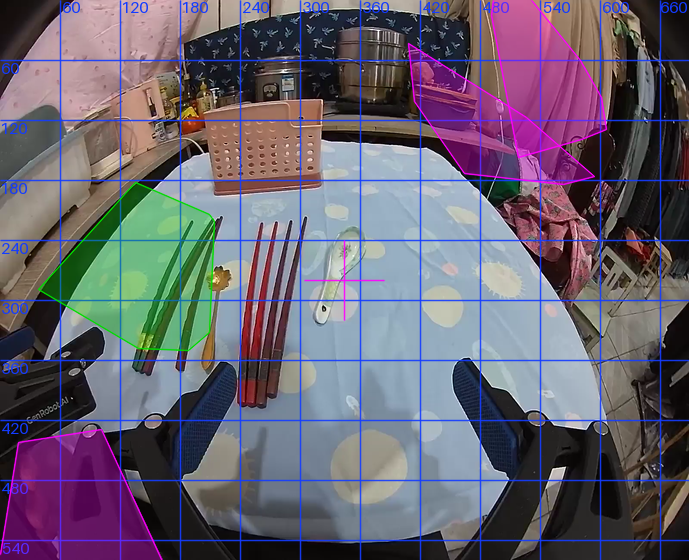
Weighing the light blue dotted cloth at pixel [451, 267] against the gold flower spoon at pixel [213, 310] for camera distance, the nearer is the gold flower spoon.
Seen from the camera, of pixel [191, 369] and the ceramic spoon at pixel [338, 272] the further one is the ceramic spoon at pixel [338, 272].
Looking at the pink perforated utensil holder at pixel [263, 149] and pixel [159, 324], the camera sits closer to pixel [159, 324].
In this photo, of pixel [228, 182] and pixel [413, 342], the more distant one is pixel [228, 182].
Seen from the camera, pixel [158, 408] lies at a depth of 16.5 cm.
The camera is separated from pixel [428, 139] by 79.8 cm.
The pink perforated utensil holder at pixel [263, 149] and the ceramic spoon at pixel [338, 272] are 24.4 cm apart.
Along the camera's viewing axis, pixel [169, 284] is 26.0 cm out.
